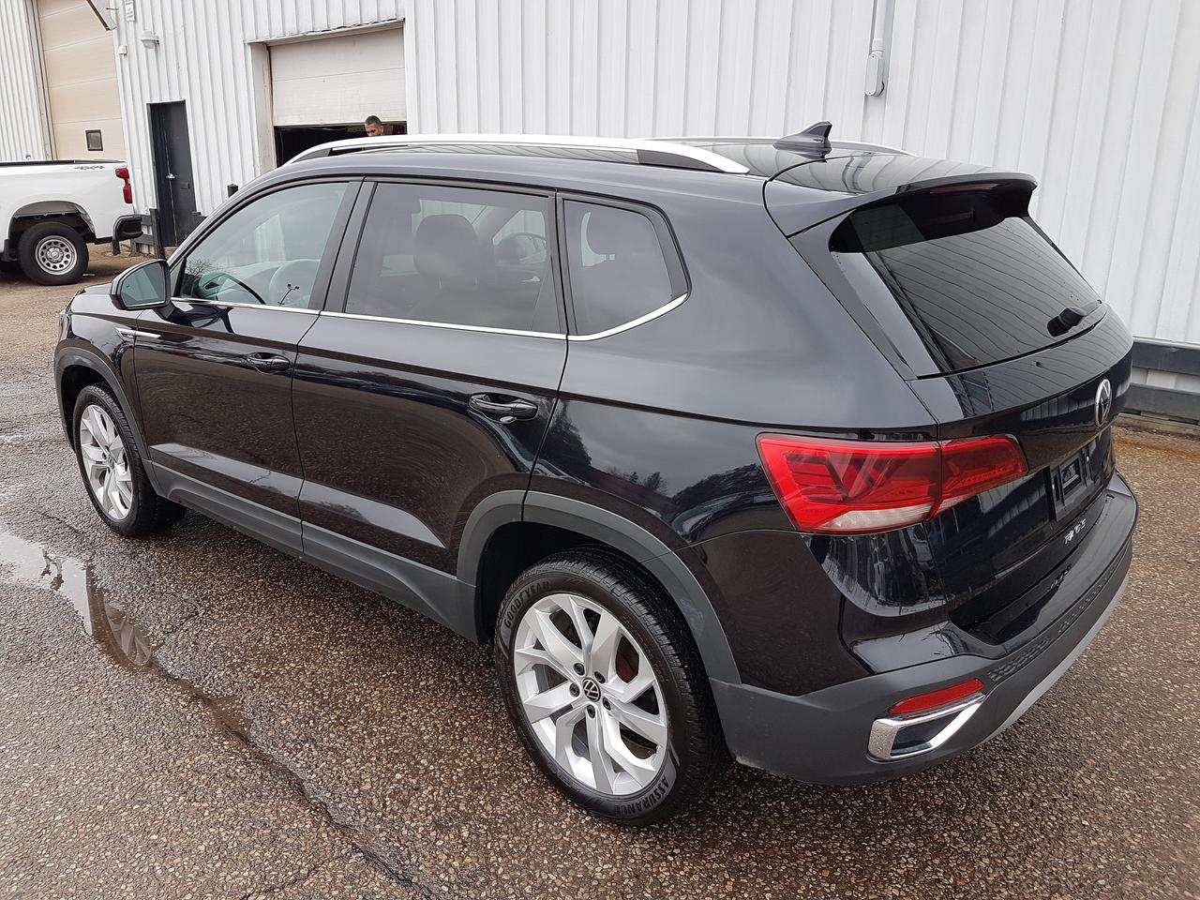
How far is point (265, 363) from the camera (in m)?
2.710
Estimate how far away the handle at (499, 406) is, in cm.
209.0
